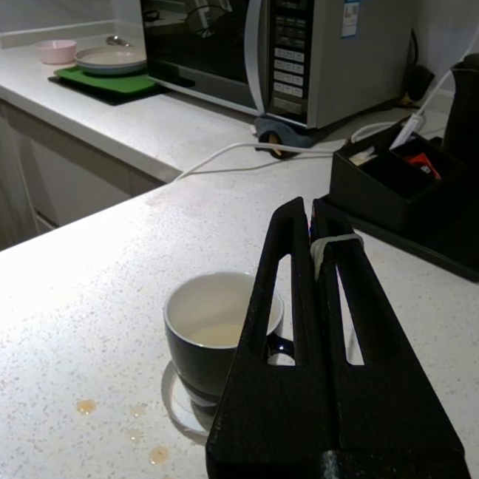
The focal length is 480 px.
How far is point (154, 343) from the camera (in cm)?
46.8
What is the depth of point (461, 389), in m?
0.427
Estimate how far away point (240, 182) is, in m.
0.748
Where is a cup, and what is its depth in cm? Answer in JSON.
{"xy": [205, 306], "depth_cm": 39.7}
